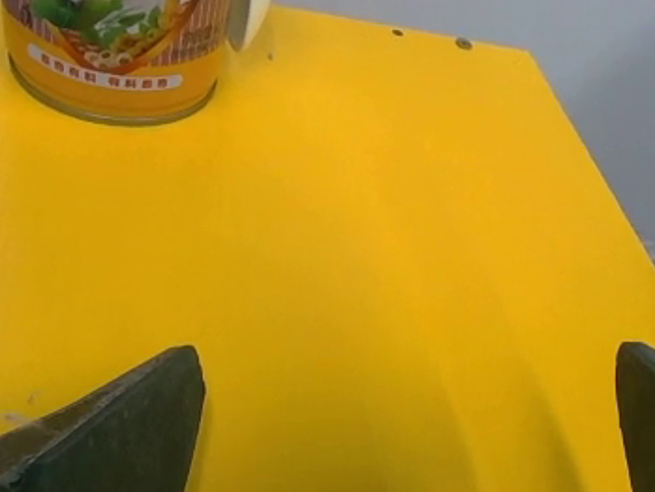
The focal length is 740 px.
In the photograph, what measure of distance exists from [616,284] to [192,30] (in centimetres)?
15.5

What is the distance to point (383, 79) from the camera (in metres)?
0.291

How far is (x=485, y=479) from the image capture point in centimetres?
17.0

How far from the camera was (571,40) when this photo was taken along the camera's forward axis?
1.943ft

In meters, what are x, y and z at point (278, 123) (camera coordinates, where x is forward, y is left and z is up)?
(0.254, 0.016, 0.042)

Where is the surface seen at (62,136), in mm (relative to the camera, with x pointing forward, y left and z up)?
(224, 76, 32)

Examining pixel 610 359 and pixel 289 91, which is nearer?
pixel 610 359

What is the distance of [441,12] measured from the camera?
0.552 metres

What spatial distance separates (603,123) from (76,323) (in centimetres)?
60.0

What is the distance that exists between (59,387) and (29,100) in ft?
0.342

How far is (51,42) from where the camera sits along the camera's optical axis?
21.5cm

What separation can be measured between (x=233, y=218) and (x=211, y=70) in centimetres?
5.4

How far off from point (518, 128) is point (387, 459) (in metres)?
0.168

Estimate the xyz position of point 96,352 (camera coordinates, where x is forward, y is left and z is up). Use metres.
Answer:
(0.174, 0.052, -0.024)

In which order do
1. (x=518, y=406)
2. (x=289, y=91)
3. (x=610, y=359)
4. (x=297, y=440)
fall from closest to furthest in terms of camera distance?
(x=297, y=440) < (x=518, y=406) < (x=610, y=359) < (x=289, y=91)

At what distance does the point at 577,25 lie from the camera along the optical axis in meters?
0.582

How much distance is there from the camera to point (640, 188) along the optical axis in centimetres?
75.6

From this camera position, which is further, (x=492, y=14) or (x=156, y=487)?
(x=492, y=14)

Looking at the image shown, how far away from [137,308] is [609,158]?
623mm

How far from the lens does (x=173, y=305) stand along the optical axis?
188mm

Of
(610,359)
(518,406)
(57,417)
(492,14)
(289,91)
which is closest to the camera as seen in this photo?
(57,417)

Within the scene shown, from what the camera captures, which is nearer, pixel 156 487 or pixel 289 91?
pixel 156 487

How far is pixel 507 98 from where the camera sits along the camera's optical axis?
306 millimetres
